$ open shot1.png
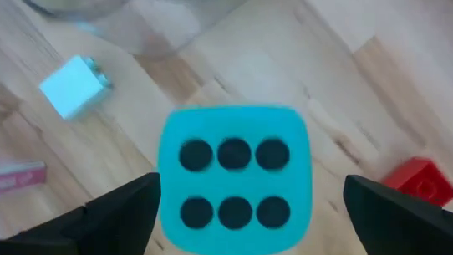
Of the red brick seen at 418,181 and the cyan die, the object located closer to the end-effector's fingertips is the cyan die.
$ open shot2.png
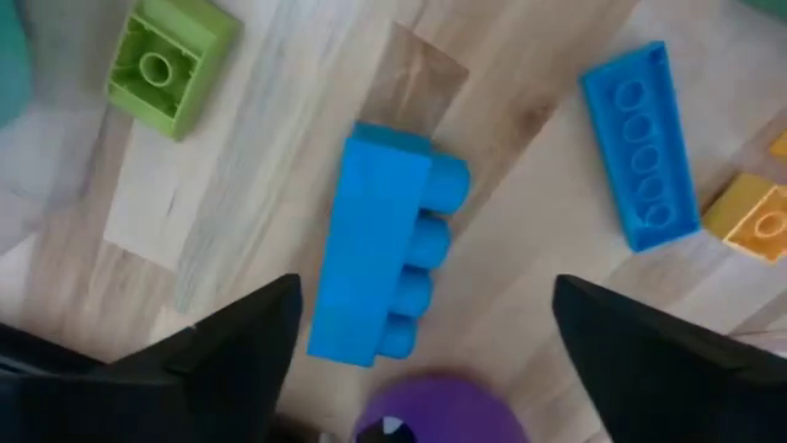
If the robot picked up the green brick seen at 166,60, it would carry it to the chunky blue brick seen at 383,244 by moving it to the right in the frame.
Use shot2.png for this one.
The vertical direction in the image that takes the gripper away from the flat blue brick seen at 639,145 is down.
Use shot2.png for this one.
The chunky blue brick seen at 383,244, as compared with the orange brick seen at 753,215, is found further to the left in the image.
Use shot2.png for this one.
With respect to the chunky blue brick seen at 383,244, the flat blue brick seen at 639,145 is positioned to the right in the frame.
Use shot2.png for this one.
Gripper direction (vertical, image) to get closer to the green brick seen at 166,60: up.
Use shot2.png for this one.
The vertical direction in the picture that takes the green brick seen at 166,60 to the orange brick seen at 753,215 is down.
